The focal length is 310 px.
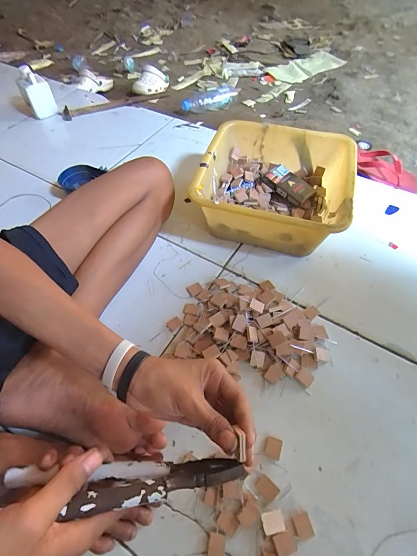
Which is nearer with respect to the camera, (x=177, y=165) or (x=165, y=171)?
(x=165, y=171)

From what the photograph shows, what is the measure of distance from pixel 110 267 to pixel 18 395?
0.227m

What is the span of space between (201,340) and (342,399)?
22.0 cm

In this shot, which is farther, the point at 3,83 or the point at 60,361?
the point at 3,83

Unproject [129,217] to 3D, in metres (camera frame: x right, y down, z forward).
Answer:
(-0.144, -0.109, 0.546)

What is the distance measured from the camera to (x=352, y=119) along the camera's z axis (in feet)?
3.449

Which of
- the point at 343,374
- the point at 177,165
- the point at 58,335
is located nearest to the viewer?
the point at 58,335

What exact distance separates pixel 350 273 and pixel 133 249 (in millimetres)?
402

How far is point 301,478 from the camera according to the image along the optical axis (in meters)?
0.409

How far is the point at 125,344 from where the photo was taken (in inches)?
13.50

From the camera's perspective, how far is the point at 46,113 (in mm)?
885

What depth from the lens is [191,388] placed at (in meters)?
0.316

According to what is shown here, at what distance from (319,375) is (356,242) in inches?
11.13

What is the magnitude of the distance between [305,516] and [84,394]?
0.307 metres

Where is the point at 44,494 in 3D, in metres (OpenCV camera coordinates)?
(-0.122, 0.160, 0.234)

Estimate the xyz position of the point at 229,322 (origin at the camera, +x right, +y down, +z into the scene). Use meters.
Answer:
(0.033, 0.070, 0.502)

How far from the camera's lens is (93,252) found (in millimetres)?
515

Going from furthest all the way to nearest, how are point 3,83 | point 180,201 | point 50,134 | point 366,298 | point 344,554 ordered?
point 3,83 > point 50,134 > point 180,201 > point 366,298 > point 344,554

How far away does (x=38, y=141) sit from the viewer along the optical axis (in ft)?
2.907

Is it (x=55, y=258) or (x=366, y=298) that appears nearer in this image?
(x=55, y=258)

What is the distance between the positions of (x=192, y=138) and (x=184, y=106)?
36.4 centimetres

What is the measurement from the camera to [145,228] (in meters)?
0.574

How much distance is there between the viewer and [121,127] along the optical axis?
2.978ft
